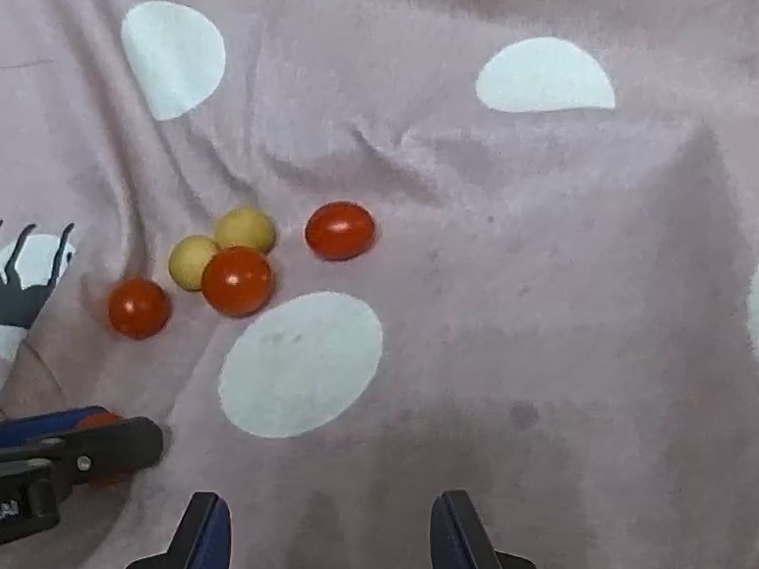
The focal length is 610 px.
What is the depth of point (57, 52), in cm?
29.9
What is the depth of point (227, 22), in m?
0.287
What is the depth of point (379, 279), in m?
0.251
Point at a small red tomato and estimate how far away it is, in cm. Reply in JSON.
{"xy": [340, 228], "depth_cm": 25.6}
